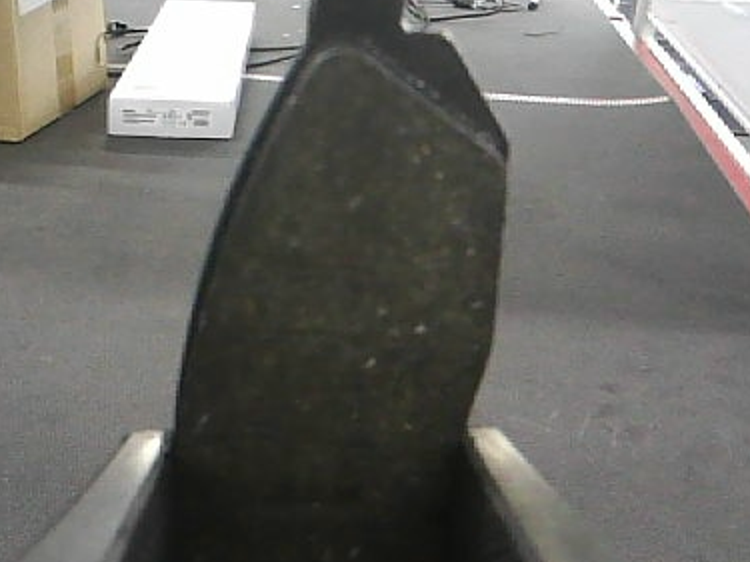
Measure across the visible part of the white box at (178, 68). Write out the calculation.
Actual span: about 14.0 cm
Edge pixels: (128, 66), (242, 71)
Span in pixels = sqrt((242 - 128)^2 + (71 - 66)^2) = 114 px
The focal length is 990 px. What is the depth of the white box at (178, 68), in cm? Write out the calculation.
Depth = focal length * actual span / span in pixels = 990 * 14.0 / 114 = 121.6 cm
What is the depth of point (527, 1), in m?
1.989
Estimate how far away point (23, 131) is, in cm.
107.7
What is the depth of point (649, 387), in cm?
67.0
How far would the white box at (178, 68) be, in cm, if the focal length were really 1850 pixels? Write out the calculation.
Depth = focal length * actual span / span in pixels = 1850 * 14.0 / 114 = 227.2 cm
